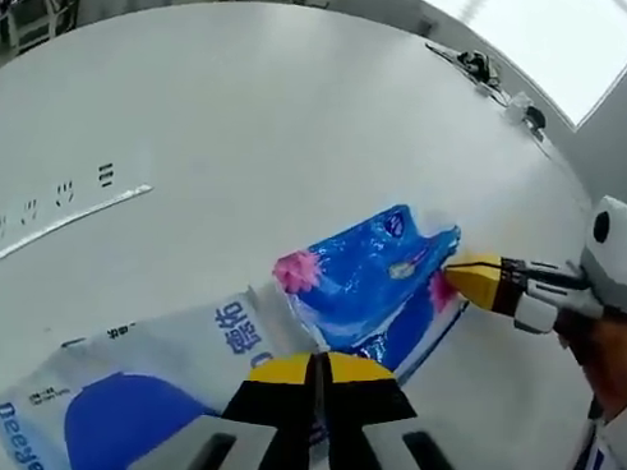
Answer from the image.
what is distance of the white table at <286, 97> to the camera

11.1 inches.

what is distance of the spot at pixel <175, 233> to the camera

6.5 inches.

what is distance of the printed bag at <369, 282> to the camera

6.1 inches.

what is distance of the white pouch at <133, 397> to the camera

3.8 inches.

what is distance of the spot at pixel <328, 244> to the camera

6.6 inches.

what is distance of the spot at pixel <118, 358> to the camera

4.1 inches.

